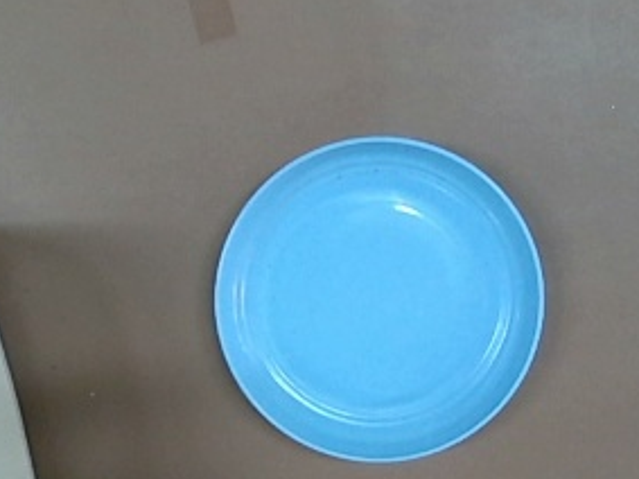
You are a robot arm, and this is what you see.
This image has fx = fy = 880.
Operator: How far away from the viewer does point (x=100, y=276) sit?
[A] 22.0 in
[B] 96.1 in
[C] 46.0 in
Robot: A
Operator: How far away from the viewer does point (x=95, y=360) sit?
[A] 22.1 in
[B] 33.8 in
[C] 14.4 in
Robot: A
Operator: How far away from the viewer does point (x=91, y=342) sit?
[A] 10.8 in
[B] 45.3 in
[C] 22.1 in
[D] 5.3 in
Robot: C
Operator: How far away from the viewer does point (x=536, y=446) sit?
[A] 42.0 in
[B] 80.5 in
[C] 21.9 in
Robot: C
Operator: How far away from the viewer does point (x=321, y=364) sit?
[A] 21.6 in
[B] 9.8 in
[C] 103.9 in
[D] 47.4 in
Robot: A
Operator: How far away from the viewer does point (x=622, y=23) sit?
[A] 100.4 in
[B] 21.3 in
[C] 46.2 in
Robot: B
